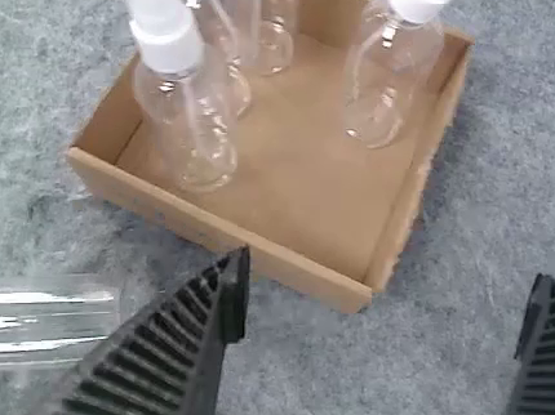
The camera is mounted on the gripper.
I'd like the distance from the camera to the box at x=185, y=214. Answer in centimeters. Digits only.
26.4
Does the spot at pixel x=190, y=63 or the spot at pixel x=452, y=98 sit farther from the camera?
spot at pixel x=452, y=98
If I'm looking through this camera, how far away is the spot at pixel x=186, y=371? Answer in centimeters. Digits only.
9.7
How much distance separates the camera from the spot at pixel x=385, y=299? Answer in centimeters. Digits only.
30.5
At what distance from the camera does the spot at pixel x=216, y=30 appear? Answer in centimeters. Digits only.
27.6
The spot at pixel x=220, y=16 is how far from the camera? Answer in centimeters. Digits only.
26.6
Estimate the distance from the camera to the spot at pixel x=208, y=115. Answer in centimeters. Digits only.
25.4
